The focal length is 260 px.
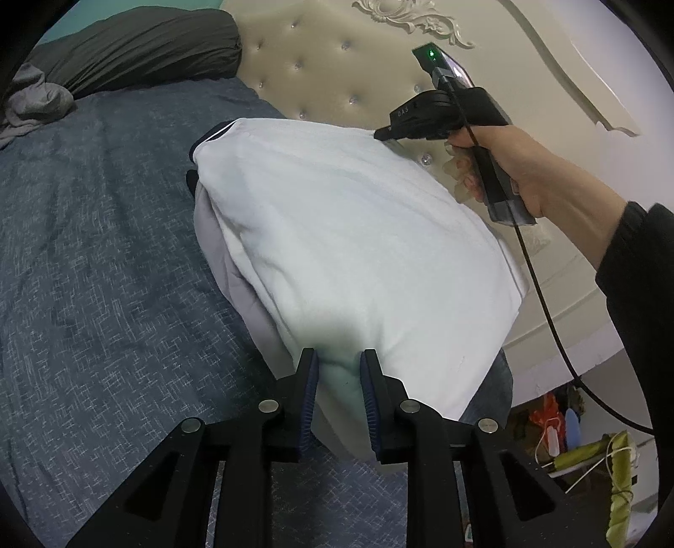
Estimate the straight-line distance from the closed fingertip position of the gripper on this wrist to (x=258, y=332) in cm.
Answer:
10.8

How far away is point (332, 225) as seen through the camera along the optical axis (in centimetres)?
17.0

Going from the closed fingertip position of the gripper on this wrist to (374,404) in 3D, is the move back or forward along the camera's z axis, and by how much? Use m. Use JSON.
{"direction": "back", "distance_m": 0.050}

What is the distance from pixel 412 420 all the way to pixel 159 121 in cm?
60.9

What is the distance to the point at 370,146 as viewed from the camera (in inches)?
10.10

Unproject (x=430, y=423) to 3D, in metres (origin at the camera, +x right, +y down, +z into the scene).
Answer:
(0.029, 0.042, 0.064)

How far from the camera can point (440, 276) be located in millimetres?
172

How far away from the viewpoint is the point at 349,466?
0.711 ft

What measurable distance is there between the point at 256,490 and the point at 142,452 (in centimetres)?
20.8

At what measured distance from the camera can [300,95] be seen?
1.590 feet

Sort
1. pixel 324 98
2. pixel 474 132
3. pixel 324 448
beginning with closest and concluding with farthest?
pixel 474 132 → pixel 324 448 → pixel 324 98

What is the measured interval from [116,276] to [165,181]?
0.575ft

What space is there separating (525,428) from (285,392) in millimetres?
1248

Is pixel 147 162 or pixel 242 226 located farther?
pixel 147 162

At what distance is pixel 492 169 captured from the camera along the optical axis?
0.196 metres

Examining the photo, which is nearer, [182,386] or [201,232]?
[182,386]

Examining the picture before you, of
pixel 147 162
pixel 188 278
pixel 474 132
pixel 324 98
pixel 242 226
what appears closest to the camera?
pixel 242 226

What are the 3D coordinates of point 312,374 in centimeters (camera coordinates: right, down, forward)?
(-0.8, 3.7, 10.0)

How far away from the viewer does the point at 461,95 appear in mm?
171

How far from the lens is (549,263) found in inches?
13.17

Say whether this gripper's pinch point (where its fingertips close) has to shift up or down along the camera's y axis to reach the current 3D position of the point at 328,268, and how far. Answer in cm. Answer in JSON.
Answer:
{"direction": "up", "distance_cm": 4.3}

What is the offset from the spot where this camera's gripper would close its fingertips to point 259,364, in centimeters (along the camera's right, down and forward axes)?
(-7.3, 4.8, 11.4)

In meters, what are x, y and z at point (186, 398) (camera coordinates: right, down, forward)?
(-0.135, 0.107, 0.193)

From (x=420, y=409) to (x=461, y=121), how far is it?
242mm

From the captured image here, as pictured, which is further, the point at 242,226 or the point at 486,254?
the point at 486,254

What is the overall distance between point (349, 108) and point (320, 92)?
91 millimetres

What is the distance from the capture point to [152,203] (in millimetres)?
282
